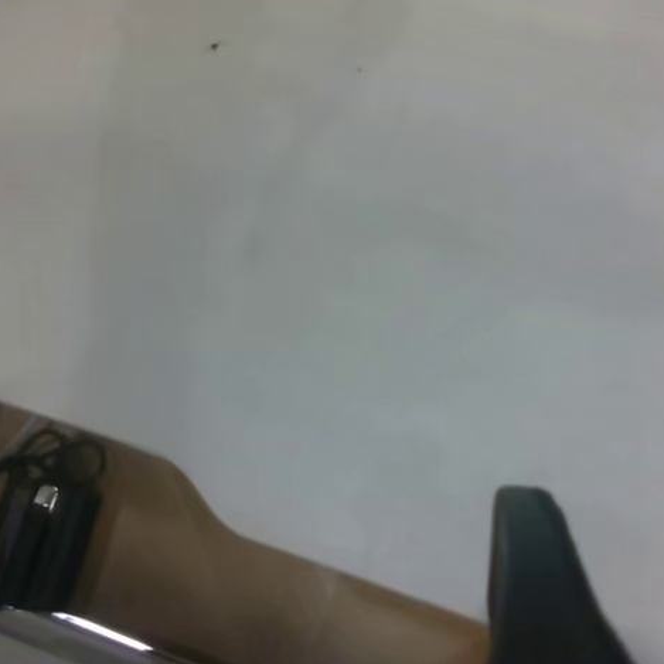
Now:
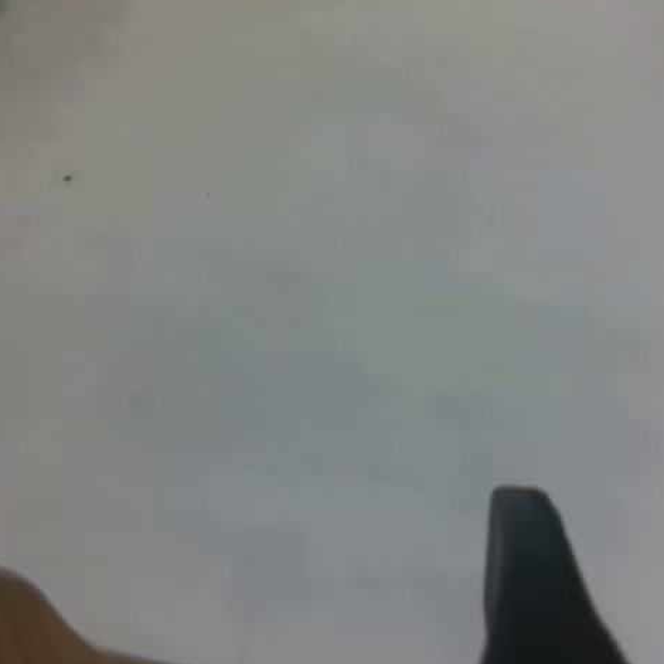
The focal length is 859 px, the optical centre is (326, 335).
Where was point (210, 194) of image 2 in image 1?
[359, 69]
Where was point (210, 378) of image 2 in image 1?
[350, 280]
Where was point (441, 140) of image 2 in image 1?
[625, 7]
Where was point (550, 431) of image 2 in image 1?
out of view
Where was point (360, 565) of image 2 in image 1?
[490, 487]
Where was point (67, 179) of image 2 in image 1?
[214, 46]
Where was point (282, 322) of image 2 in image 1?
[428, 222]
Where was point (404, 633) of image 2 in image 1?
hidden
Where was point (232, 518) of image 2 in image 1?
[367, 428]
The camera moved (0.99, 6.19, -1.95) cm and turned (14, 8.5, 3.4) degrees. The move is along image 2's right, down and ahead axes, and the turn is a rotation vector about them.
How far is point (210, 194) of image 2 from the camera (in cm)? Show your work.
In image 1: (359, 69)
Lens distortion: small
With the camera's turn undone = (359, 69) rotated by (-14, -8.5, -3.4) degrees = (223, 288)
Shift in y = 288 - 194 = 94 px
Pixels from centre = 288 - 335 = -47 px
Depth = (focal length * move down - pixels from centre * move ahead) / shift = (859 * 6.19 - (-47) * (-1.95)) / 94 = (5317.21 - 91.65) / 94 = 5225.56 / 94 = 55.6 cm
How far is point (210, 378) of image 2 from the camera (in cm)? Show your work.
In image 1: (350, 280)
Lens distortion: small
With the camera's turn undone = (350, 280) rotated by (-14, -8.5, -3.4) degrees = (224, 495)
Shift in y = 495 - 378 = 117 px
Pixels from centre = 495 - 335 = 160 px
Depth = (focal length * move down - pixels from centre * move ahead) / shift = (859 * 6.19 - 160 * (-1.95)) / 117 = (5317.21 - (-312)) / 117 = 5629.21 / 117 = 48.1 cm
